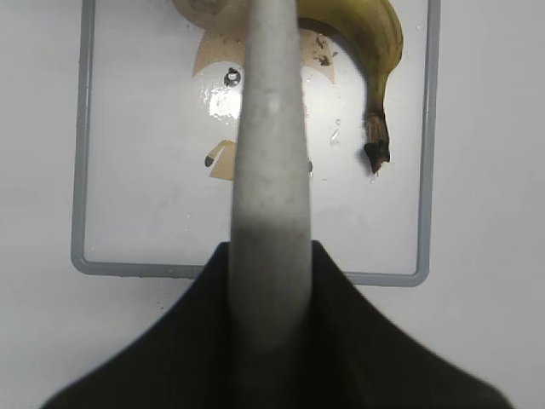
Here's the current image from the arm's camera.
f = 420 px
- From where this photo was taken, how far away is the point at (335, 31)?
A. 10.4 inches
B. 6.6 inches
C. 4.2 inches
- A. 10.4 inches
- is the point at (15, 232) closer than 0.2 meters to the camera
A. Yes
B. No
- B. No
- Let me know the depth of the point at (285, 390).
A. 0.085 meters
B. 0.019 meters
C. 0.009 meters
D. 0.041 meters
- A. 0.085 meters
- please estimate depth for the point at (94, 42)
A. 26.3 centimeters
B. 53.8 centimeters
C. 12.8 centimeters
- A. 26.3 centimeters
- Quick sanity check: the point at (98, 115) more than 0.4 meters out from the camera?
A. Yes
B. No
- B. No
